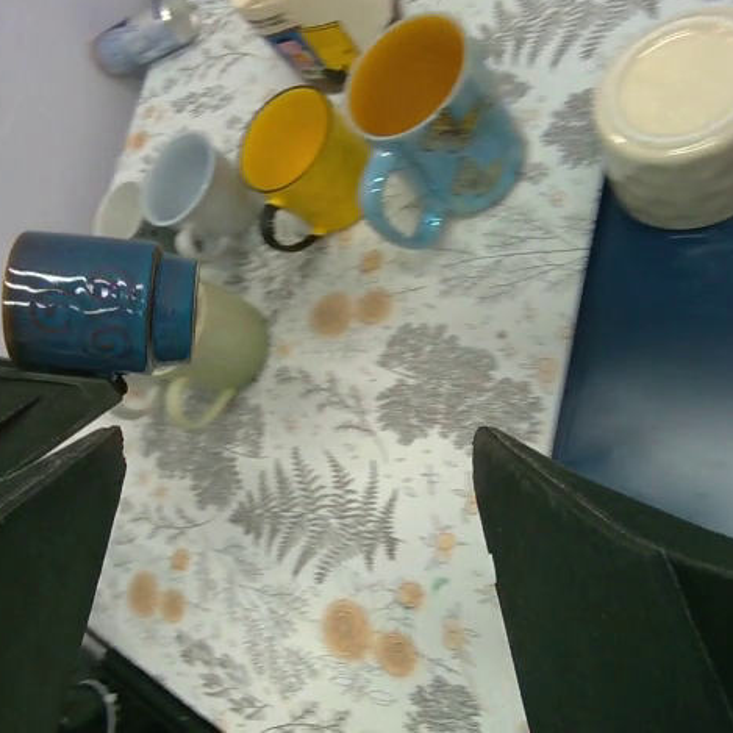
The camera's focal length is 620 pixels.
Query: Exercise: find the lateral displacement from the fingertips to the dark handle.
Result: Approximately 2.6 centimeters left.
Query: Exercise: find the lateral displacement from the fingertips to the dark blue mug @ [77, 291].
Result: Approximately 9.5 centimeters left.
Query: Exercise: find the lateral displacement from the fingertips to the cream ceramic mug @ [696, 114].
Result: Approximately 19.0 centimeters right.
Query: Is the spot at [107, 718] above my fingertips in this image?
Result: No.
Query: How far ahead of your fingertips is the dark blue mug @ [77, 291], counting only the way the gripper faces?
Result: Close to 10.9 centimeters.
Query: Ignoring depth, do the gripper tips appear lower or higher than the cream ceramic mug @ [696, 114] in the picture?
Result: In the picture, the gripper tips appear lower than the cream ceramic mug @ [696, 114].
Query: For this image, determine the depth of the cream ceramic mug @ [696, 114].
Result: The camera is 29.3 centimeters from the cream ceramic mug @ [696, 114].
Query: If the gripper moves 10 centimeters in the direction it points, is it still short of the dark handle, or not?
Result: yes
